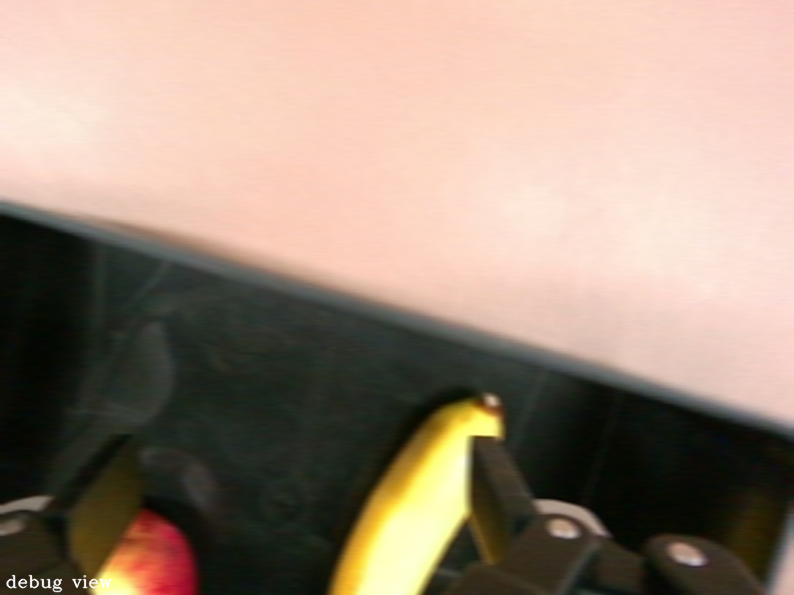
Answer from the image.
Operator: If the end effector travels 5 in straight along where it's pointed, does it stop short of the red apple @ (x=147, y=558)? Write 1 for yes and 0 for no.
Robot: 0
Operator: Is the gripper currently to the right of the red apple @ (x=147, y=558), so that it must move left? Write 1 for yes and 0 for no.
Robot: 1
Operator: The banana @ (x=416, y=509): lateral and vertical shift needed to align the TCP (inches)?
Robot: right by 1.7; down by 2.2
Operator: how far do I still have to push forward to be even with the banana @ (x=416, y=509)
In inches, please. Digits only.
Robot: 3.0
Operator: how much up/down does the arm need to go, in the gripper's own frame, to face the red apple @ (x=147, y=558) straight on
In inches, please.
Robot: down by 2.8
